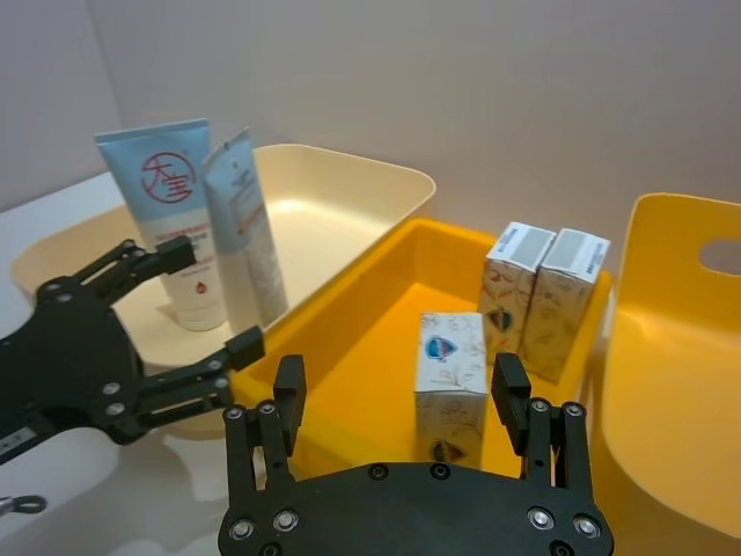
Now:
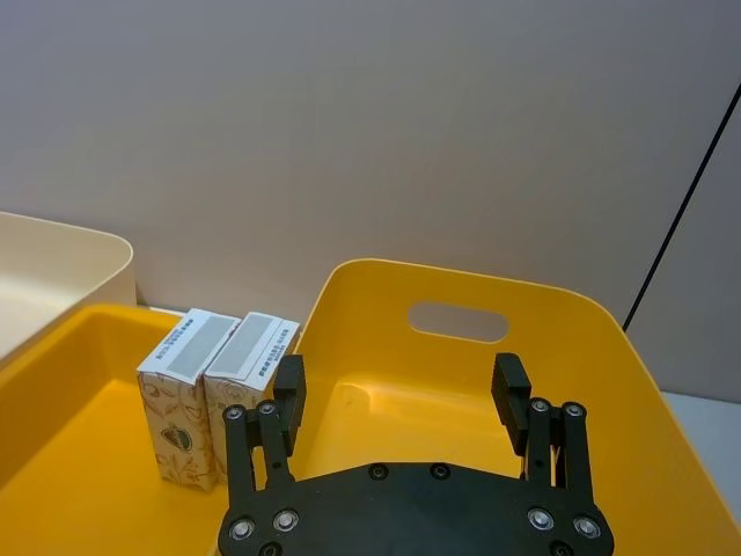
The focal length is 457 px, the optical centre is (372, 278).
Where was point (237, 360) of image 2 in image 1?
[566, 260]
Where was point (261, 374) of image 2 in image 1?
[588, 272]
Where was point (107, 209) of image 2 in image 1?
[409, 149]
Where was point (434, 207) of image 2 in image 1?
out of view
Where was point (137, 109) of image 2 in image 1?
[455, 62]
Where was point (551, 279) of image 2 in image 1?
out of view
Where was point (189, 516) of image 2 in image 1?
hidden
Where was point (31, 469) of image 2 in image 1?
[374, 333]
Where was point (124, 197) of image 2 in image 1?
[426, 139]
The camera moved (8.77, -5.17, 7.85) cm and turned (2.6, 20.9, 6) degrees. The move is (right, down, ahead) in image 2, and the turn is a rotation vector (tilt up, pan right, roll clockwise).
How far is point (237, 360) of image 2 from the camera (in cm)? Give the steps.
Same point in image 1: (566, 260)
Lens distortion: small
Without the rotation = (566, 260) rotated by (-2.6, -20.9, -6) degrees = (387, 271)
Parallax in x = 387 - 237 = 150 px
Pixels from centre = 387 - 372 = 15 px
Depth = (focal length * move right - pixels from centre * move ahead) / parallax = (457 * 8.77 - 15 * 7.85) / 150 = (4007.89 - 117.75) / 150 = 3890.14 / 150 = 25.9 cm
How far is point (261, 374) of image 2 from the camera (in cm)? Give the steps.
Same point in image 1: (588, 272)
Lens distortion: small
Without the rotation = (588, 272) rotated by (-2.6, -20.9, -6) degrees = (407, 280)
Parallax in x = 407 - 261 = 146 px
Pixels from centre = 407 - 372 = 35 px
Depth = (focal length * move right - pixels from centre * move ahead) / parallax = (457 * 8.77 - 35 * 7.85) / 146 = (4007.89 - 274.75) / 146 = 3733.14 / 146 = 25.6 cm
